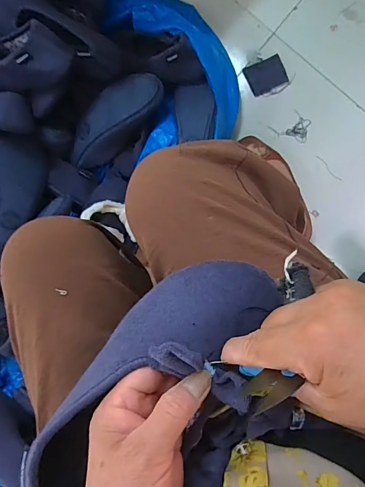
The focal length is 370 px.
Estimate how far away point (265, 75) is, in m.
0.753
